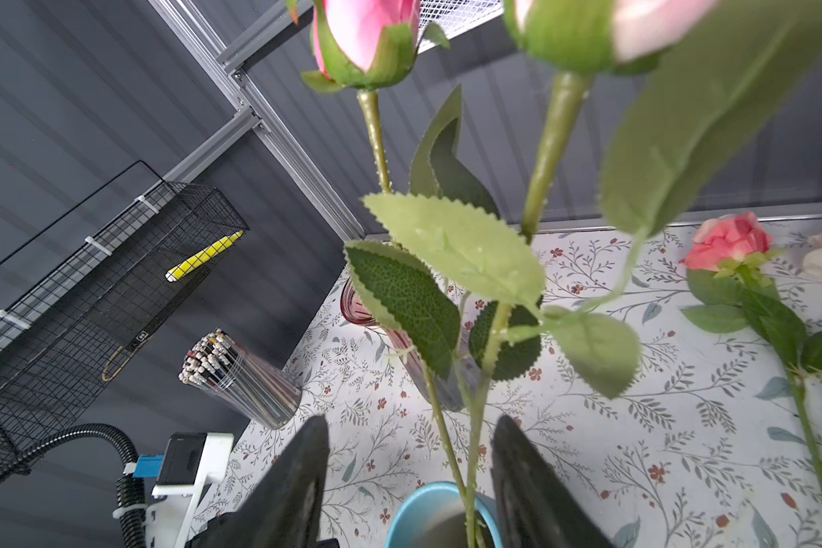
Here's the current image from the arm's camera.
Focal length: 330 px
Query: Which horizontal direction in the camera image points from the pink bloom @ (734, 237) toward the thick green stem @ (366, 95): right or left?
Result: left
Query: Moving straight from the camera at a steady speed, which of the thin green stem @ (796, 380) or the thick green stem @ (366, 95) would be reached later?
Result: the thin green stem
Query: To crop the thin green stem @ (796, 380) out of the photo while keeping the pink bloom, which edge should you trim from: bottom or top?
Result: bottom
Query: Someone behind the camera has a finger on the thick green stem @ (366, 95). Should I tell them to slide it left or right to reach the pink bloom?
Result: right
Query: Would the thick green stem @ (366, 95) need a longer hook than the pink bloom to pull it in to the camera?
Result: no
